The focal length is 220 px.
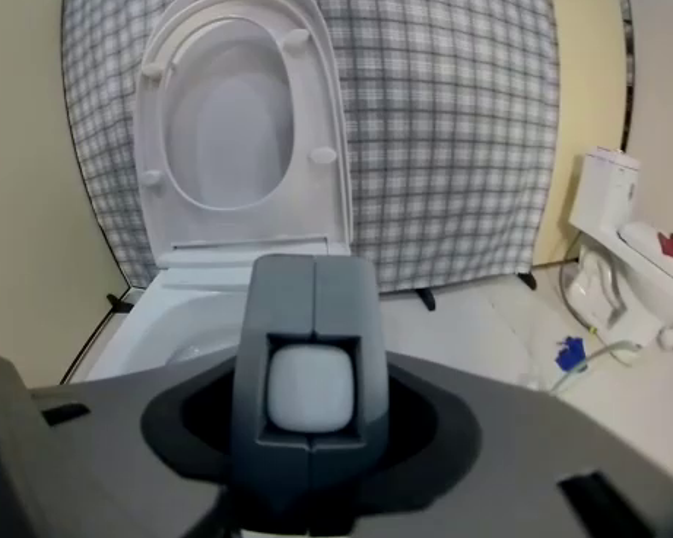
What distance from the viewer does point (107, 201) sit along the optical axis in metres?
0.597

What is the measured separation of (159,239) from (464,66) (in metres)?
0.890

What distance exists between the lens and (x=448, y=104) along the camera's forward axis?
19.48 inches

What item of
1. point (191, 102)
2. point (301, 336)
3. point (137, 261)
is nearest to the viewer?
point (301, 336)

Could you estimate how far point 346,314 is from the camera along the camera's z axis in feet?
0.245

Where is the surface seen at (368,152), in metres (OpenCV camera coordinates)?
(0.096, -0.319, 0.557)

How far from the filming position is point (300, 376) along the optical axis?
0.066m

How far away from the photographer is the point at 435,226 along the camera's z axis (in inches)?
28.43

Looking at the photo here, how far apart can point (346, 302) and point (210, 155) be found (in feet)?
1.327

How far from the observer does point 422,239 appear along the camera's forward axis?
0.746 meters

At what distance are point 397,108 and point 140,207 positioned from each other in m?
0.925

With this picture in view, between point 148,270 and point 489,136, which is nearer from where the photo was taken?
point 489,136

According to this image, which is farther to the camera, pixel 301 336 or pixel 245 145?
pixel 245 145

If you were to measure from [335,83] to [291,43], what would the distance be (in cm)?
9.1

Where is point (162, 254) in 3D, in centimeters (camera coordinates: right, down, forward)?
(-33.6, -1.9, 35.1)

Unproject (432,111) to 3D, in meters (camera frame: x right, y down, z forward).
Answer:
(0.285, -0.427, 0.505)

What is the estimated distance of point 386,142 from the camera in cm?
54.5

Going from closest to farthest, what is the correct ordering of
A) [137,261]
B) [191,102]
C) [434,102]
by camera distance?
1. [191,102]
2. [434,102]
3. [137,261]

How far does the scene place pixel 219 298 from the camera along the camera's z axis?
0.339 meters

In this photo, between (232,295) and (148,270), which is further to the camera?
(148,270)

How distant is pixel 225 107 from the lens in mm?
293

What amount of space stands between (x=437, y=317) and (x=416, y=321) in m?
0.087
